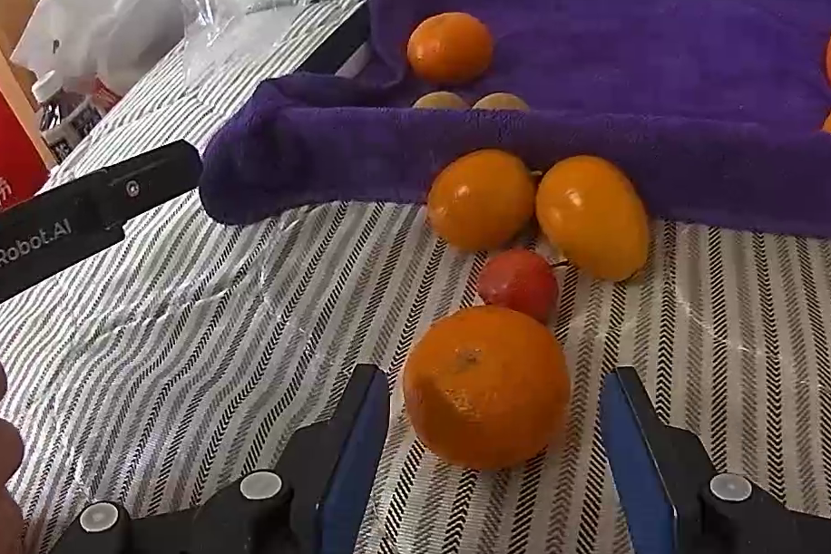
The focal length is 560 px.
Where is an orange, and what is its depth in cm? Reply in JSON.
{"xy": [486, 387], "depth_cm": 12.4}
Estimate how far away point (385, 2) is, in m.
0.294
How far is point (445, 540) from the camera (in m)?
0.123
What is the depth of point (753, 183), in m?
0.164
